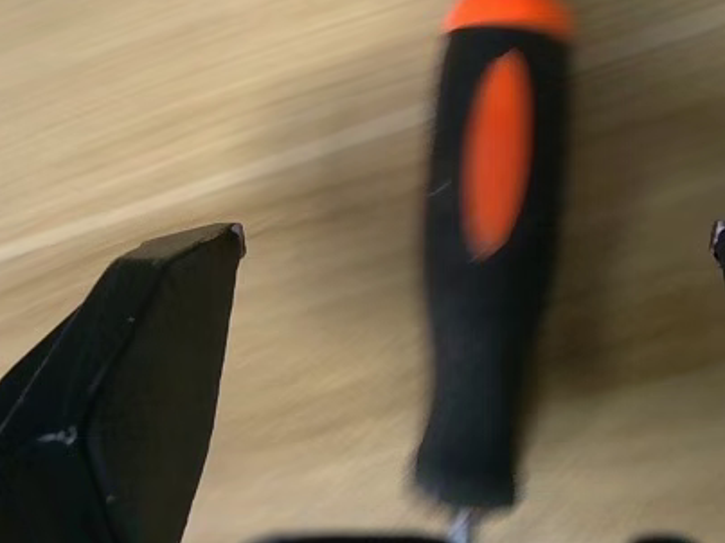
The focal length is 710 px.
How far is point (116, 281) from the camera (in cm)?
7.6
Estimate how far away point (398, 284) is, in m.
0.140
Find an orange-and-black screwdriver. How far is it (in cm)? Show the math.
Location: (501, 115)
Endpoints: (426, 263), (551, 274)
Apparent size = √((551 - 426)² + (274 - 263)²) = 125 px
Physical size ≈ 2.2 cm
Distance from the camera = focal length · physical size / apparent size = 710 · 2.2 / 125 = 12.5 cm
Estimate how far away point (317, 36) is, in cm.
15.4
